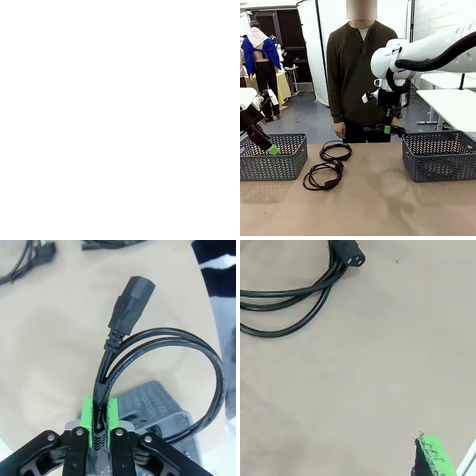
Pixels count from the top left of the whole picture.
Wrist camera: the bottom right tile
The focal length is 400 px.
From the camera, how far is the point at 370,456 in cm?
39.4

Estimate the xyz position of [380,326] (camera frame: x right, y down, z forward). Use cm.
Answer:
(2.3, -3.1, 40.6)

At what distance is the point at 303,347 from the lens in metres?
0.398

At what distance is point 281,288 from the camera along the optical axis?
0.402 meters

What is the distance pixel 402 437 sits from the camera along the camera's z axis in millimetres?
398

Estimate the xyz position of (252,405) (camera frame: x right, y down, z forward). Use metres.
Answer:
(-0.104, 0.048, 0.390)

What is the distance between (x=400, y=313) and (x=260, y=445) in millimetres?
194

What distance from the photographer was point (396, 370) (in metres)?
0.403

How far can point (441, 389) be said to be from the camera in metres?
0.405

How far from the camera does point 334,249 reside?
15.50 inches

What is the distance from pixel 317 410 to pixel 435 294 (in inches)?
6.70

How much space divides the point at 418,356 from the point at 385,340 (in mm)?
38

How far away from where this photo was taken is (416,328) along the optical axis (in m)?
0.409

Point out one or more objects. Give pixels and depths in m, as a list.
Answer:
- larger coil [274,251]: 0.405 m

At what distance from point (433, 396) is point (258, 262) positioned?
0.748ft
